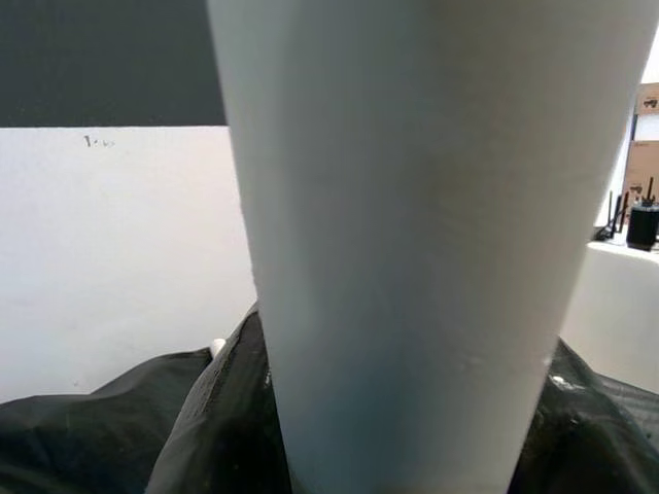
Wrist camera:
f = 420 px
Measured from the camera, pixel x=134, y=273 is 56.1 cm away.
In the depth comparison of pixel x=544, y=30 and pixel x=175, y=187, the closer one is pixel x=544, y=30.
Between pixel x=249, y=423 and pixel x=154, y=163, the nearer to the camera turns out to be pixel x=249, y=423.
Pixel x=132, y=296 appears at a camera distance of 56.2 cm.
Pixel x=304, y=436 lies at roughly 6.4 cm from the camera.
